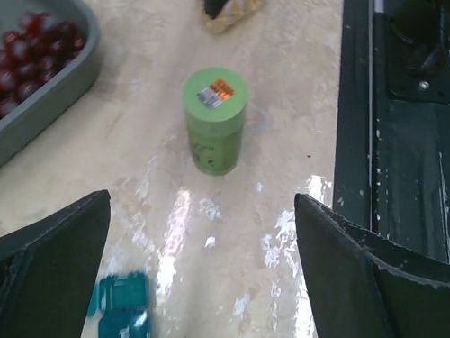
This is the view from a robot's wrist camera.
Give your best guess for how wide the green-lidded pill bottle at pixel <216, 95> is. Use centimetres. I'd estimate 4.4 centimetres.
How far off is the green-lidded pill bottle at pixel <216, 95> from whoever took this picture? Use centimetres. Depth: 26.1 centimetres.
